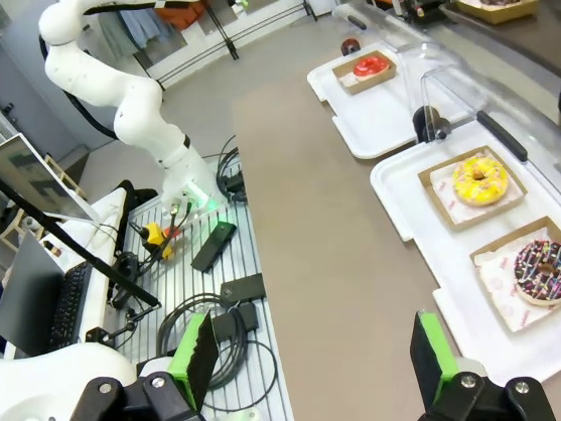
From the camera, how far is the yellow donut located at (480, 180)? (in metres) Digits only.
0.526
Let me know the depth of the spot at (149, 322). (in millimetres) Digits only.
886
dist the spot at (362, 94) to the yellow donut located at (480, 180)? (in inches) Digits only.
16.7
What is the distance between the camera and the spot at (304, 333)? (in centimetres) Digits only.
52.8
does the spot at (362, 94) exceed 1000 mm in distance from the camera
No
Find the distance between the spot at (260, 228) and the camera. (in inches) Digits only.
28.2
